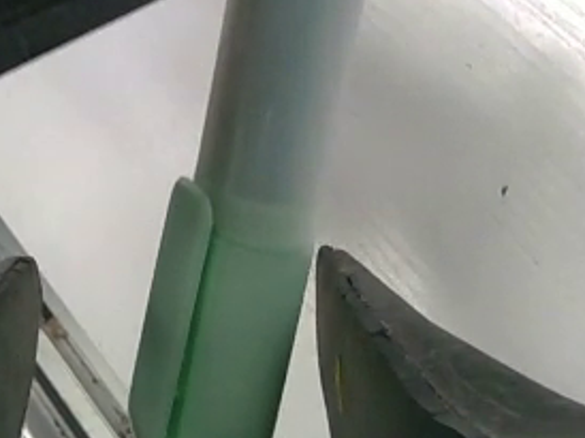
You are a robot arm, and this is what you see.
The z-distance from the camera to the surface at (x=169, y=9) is 269 millimeters.
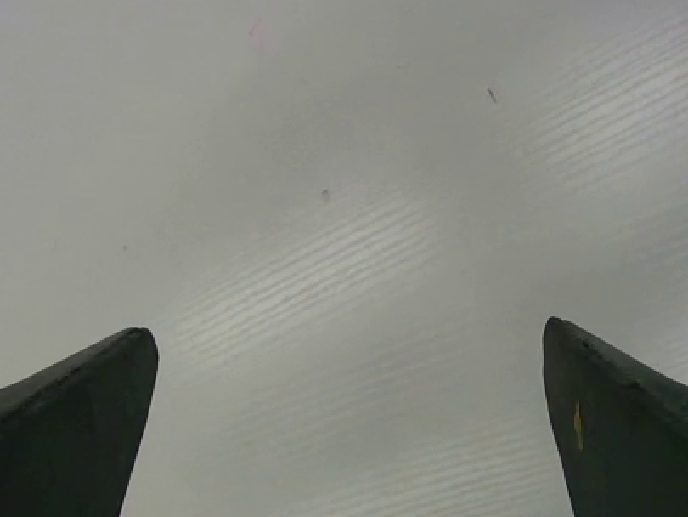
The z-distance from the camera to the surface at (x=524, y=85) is 291 millimeters.
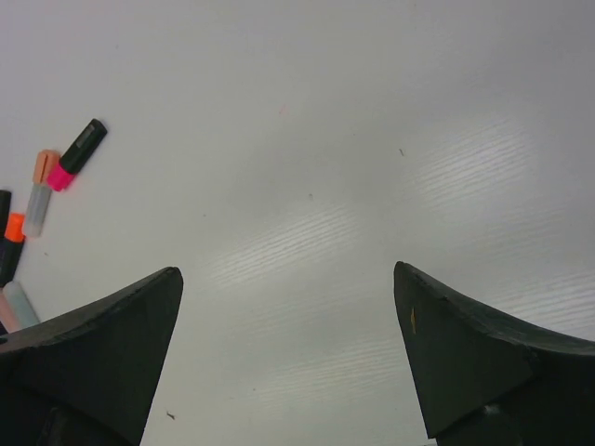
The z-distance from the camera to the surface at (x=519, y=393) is 64 millimeters.
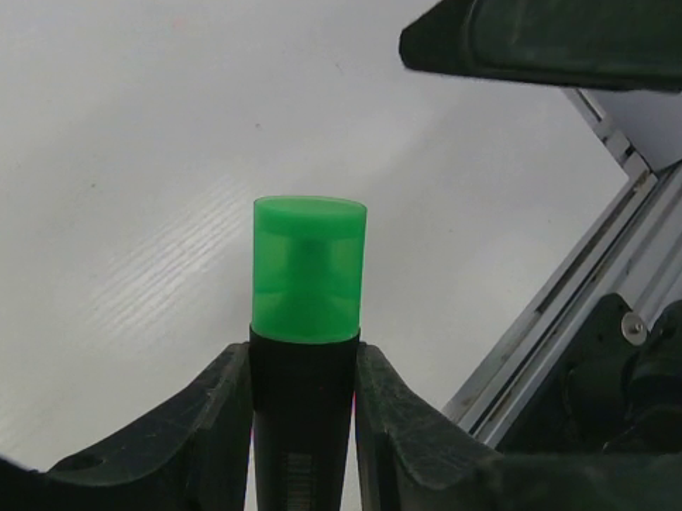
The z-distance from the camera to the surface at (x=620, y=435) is 378 millimeters.
